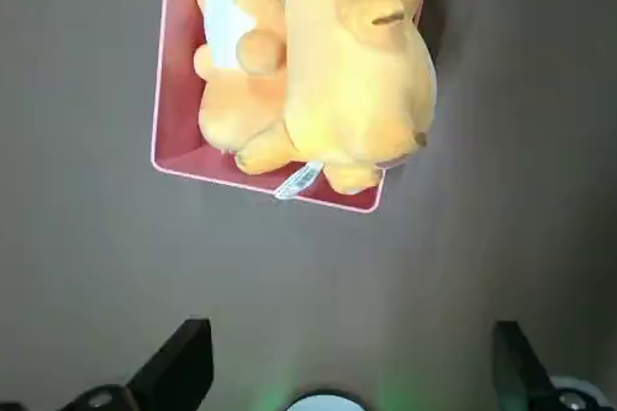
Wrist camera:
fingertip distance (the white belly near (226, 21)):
369 millimetres.
